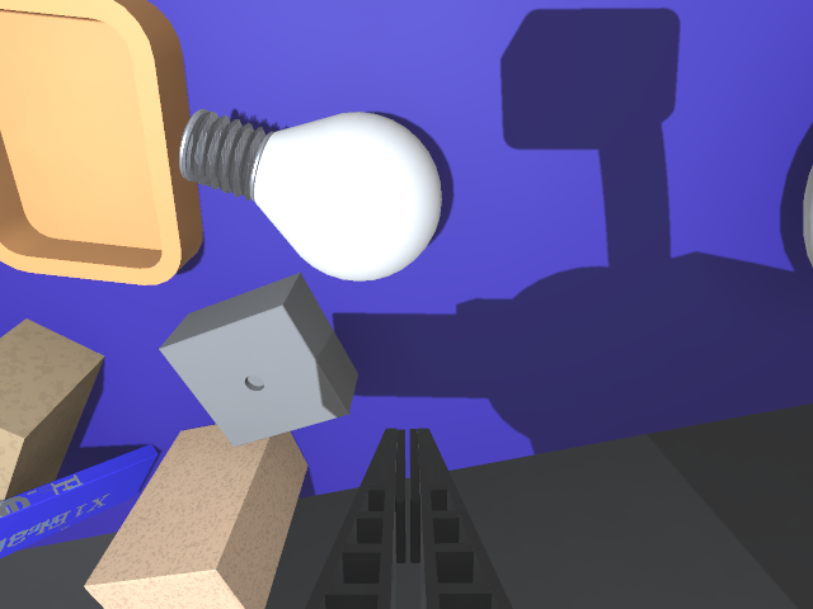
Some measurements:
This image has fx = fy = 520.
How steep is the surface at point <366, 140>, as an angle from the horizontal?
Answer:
58°
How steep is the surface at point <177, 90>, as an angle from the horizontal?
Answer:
90°
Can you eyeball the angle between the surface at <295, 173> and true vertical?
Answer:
50°
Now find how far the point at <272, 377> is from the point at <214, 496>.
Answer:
2.5 inches
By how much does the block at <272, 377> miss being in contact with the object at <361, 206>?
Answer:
1.0 inches
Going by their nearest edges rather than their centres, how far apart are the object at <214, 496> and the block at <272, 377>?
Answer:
0.3 inches
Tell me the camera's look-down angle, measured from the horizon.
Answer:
60°
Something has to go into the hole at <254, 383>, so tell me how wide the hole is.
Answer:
0.3 inches
